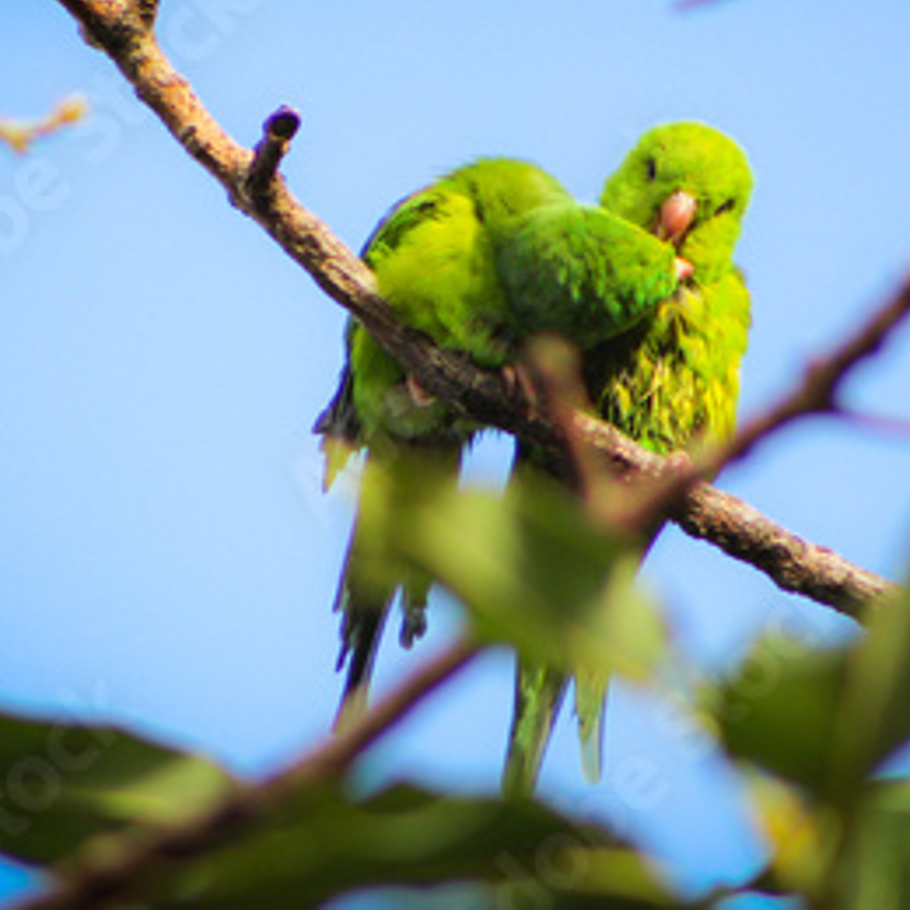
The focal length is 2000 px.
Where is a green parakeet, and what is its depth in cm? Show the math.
Location: (659, 369)
Opposite edges: (526, 789), (715, 131)
Apparent size = sqrt((715 - 526)^2 + (789 - 131)^2) = 685 px
True size ≈ 22.0 cm
Depth = focal length * true size / apparent size = 2000 * 22.0 / 685 = 64.2 cm
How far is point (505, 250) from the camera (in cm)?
60.3
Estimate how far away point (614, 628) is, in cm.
22.0
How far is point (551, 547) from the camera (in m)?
0.218
